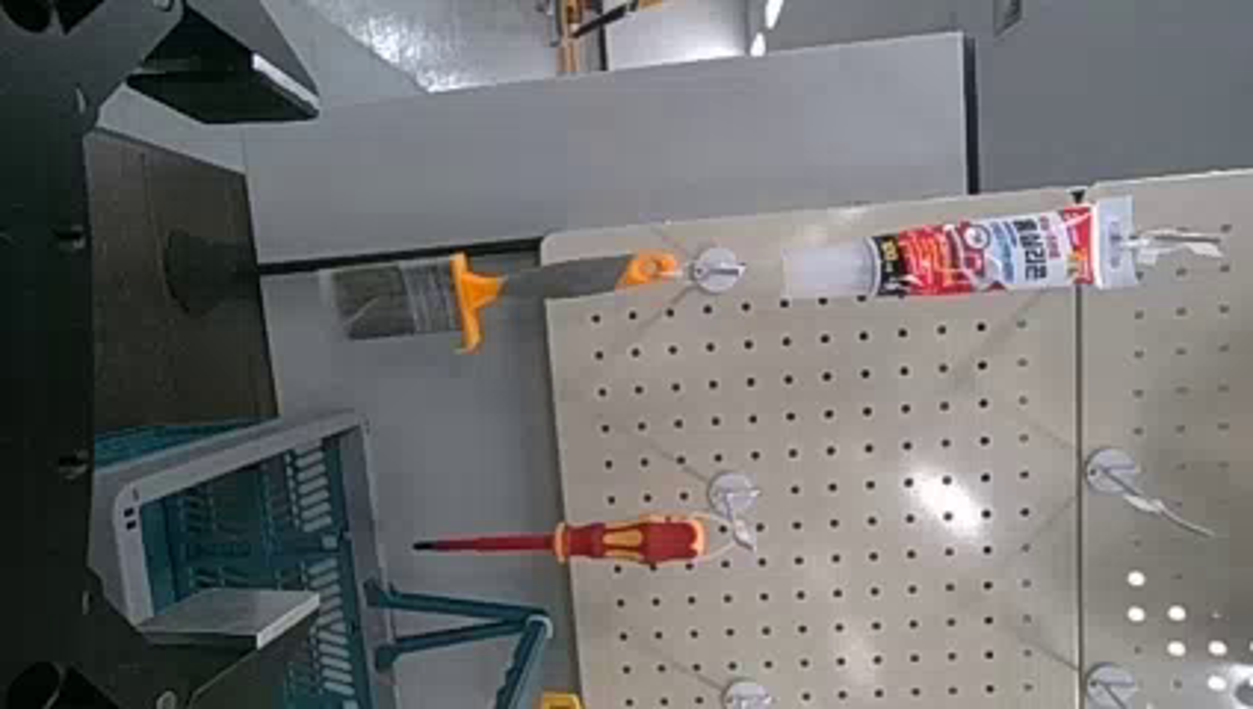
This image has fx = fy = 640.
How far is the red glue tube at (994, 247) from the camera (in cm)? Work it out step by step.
Actual span ≈ 21.6 cm
Endpoints: (783, 256), (1149, 242)
Apparent span = √((1149 - 783)² + (256 - 242)²) = 366 px
Distance = focal length × actual span / apparent span = 640 × 21.6 / 366 = 37.8 cm
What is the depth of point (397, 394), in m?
0.554
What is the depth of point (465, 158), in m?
0.528
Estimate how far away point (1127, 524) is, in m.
0.483
